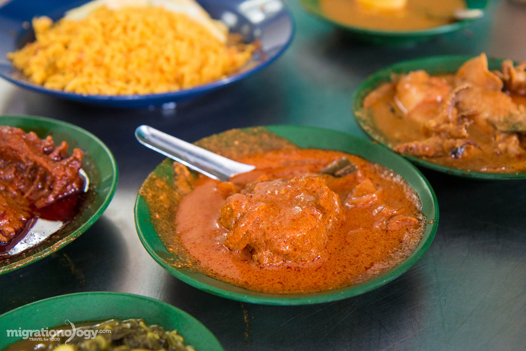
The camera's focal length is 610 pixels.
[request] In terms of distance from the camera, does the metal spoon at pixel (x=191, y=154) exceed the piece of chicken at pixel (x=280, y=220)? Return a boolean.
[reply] true
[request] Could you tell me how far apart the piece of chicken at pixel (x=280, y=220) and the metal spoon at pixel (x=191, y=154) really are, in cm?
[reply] 9.9
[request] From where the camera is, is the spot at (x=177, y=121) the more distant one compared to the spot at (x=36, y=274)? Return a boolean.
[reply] true
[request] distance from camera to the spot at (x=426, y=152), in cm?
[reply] 40.5
